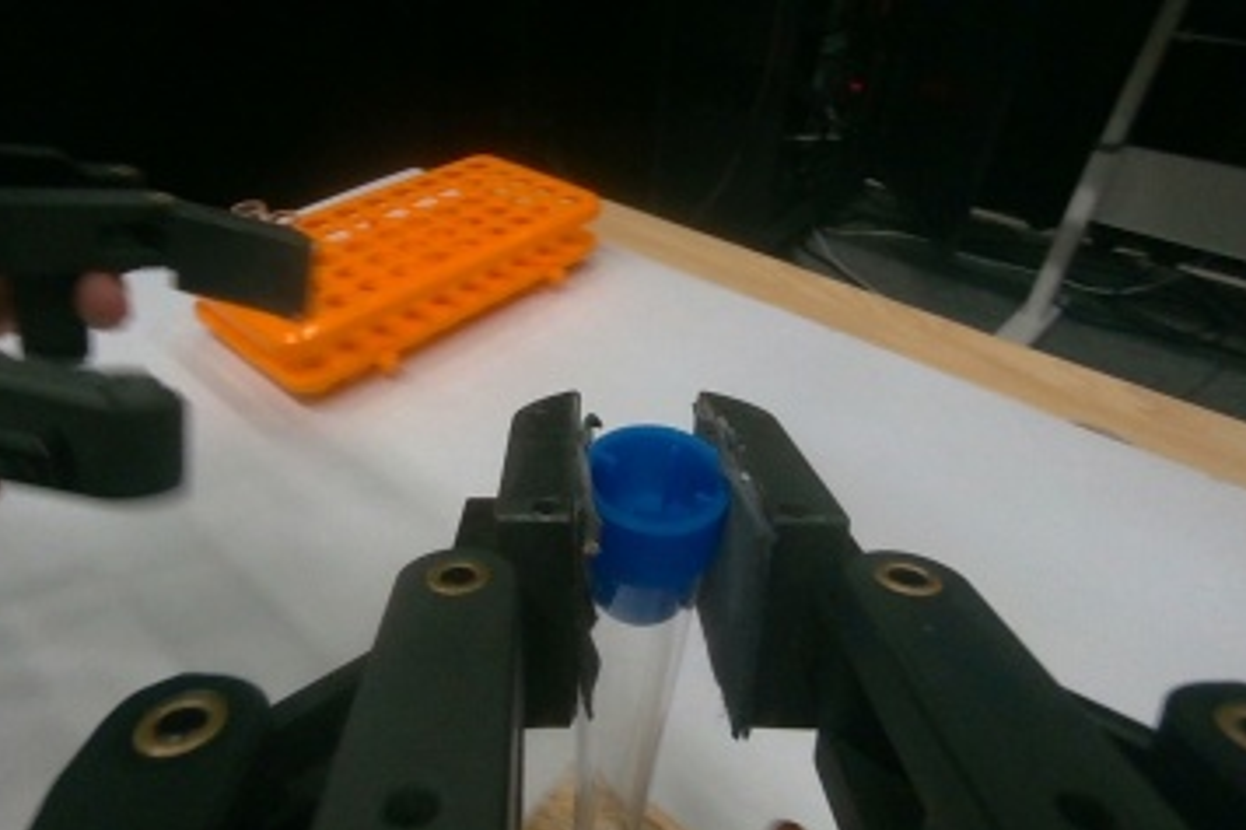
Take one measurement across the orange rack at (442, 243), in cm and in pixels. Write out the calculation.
Actual span: about 24.3 cm
Edges: (220, 335), (597, 206)
Apparent span = sqrt((597 - 220)^2 + (335 - 206)^2) = 398 px
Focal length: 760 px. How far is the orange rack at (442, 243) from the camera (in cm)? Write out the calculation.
Depth = focal length * actual span / apparent span = 760 * 24.3 / 398 = 46.4 cm
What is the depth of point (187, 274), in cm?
21.2
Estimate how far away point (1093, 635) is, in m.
0.29
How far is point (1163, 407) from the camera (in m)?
0.44
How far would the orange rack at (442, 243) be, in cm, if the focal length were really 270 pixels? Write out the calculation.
Depth = focal length * actual span / apparent span = 270 * 24.3 / 398 = 16.5 cm
